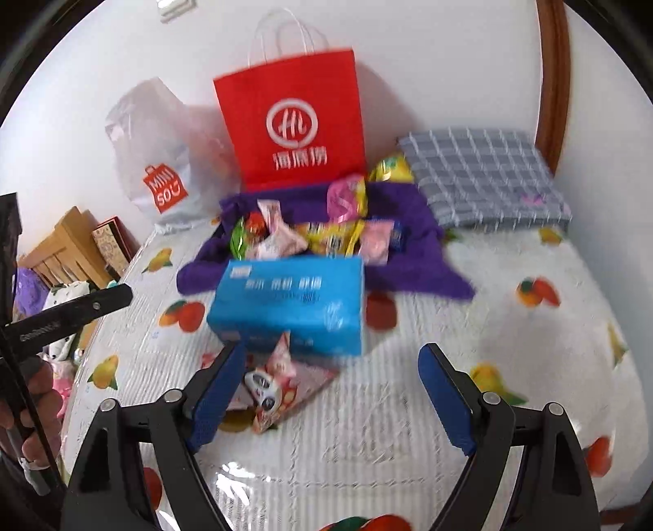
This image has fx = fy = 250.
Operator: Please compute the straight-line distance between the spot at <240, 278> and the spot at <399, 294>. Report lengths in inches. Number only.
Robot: 7.2
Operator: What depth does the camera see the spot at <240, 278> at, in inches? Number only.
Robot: 10.2
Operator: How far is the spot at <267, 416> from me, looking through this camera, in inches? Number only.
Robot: 7.2
